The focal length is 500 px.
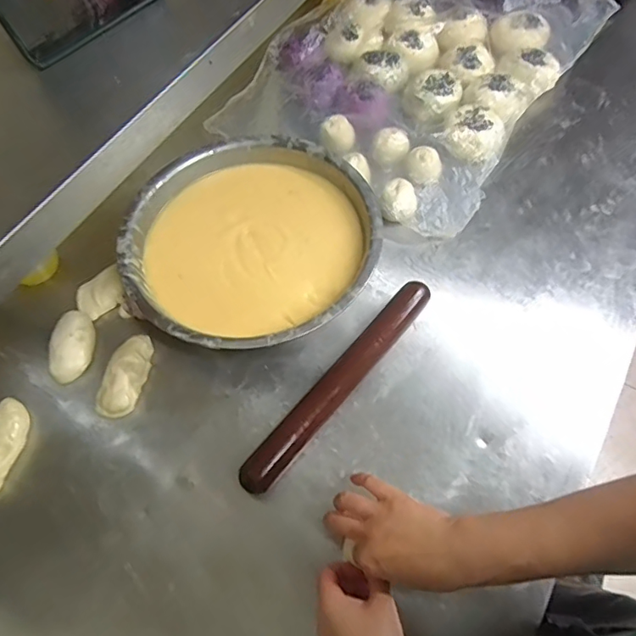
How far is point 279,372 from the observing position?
24.77 inches

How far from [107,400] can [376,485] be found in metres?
0.336

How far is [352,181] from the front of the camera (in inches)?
26.08

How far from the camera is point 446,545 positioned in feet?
1.386

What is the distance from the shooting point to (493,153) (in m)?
0.752

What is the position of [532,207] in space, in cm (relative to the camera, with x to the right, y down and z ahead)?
(31.1, -16.1, 72.8)

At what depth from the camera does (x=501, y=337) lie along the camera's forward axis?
2.126 feet

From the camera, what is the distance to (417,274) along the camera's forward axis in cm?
69.3

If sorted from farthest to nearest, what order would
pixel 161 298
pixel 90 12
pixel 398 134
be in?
pixel 398 134, pixel 161 298, pixel 90 12

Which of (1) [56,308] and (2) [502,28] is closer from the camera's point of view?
(1) [56,308]

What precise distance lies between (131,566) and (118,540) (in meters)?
0.033

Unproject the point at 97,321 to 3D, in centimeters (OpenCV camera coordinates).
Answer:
(-29.3, 0.5, 66.4)

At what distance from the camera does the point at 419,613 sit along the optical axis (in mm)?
533

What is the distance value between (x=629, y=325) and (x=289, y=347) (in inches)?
17.29

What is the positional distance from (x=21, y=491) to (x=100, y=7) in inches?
21.19

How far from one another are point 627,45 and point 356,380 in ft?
2.736

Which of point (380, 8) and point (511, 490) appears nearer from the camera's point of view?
point (511, 490)

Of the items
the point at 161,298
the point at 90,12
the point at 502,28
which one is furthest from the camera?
the point at 502,28

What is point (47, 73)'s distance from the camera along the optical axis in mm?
470

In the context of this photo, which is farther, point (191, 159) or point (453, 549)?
point (191, 159)

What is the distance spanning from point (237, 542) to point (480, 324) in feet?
1.307

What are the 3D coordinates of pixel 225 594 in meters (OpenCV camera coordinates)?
(-0.095, 0.287, 0.519)

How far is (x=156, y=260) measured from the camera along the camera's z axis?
0.636 metres
